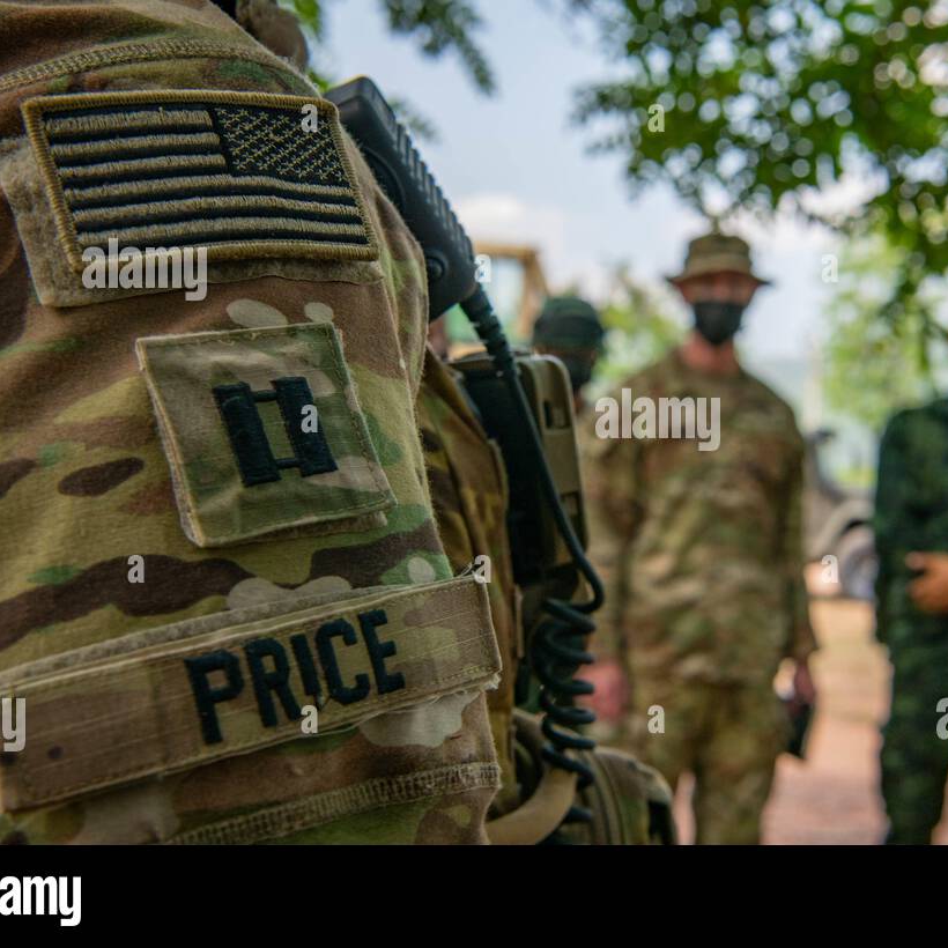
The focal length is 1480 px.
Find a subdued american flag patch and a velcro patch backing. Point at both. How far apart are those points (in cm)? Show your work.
Subdued american flag patch: at (200, 173), depth ~ 36.3 cm
Velcro patch backing: at (228, 688), depth ~ 33.5 cm
Difference across the image ~ 12.3 cm
Depth difference = 36.3 - 33.5 = 2.8 cm
Straight-line distance = sqrt(difference across the image**2 + depth difference**2) = sqrt(12.3**2 + 2.8**2) = 12.6 cm
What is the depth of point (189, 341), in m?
0.346
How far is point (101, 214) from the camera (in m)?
0.353
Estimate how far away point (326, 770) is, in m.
0.344
